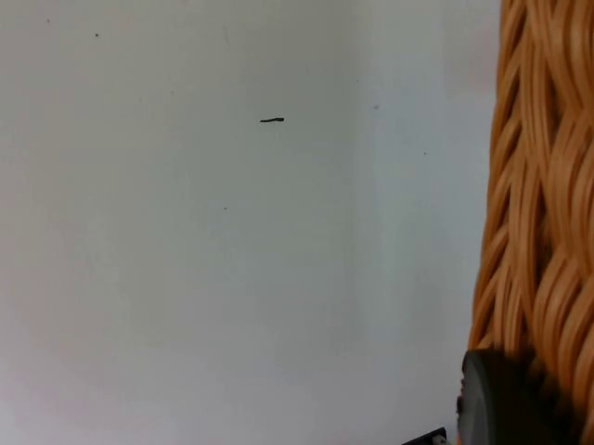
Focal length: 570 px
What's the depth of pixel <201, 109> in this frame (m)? It's about 0.302m away.
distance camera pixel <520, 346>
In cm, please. Pixel <520, 346> sits about 10.7cm away.
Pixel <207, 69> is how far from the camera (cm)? About 29.9cm.
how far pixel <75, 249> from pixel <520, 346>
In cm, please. roughly 24.0cm
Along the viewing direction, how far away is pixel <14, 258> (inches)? It's 11.0in away.
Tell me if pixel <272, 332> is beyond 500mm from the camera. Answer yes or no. No
